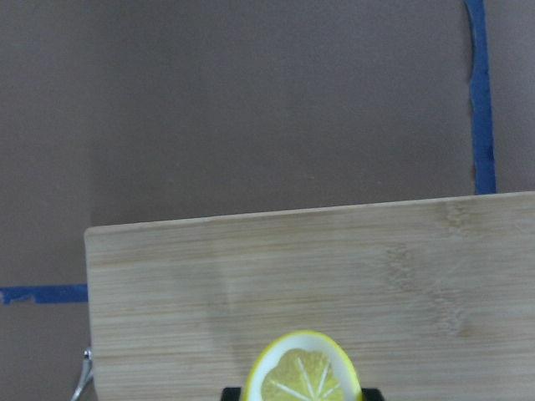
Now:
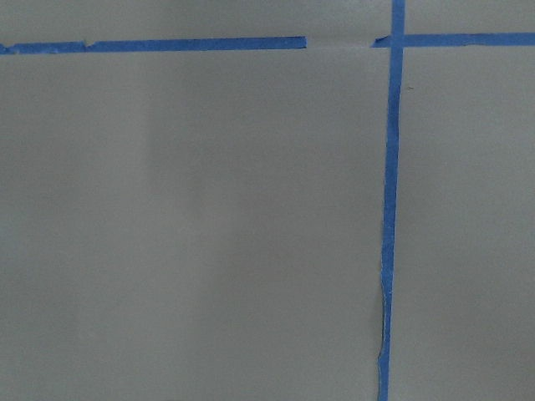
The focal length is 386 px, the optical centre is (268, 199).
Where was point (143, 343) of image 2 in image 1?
[96, 46]
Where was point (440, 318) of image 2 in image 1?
out of view
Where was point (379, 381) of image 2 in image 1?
[471, 42]
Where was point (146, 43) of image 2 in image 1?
out of view
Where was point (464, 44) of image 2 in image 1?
out of view
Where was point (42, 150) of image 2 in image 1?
out of view
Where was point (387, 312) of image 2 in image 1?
out of view
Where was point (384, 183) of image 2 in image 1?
out of view
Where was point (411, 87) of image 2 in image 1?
out of view
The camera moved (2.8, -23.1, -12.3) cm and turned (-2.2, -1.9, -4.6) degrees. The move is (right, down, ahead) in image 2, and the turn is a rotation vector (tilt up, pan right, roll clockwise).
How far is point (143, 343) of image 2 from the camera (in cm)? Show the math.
Match in image 1: (96, 46)
Lens distortion: small
Without the rotation = (96, 46) rotated by (2.2, 1.9, 4.6) degrees = (122, 18)
Parallax in y = 18 − 343 = -325 px
Pixels from centre = 18 − 199 = -181 px
Depth = (focal length × move down − pixels from centre × move ahead) ÷ parallax = (386 × (-23.1) − (-181) × (-12.3)) ÷ (-325) = (-8916.6 − 2226.3) ÷ (-325) = -11142.9 ÷ (-325) = 34.3 cm
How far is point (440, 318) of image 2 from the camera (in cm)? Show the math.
Match in image 1: out of view, so can't triangulate
Estimated depth ≈ 31.0 cm
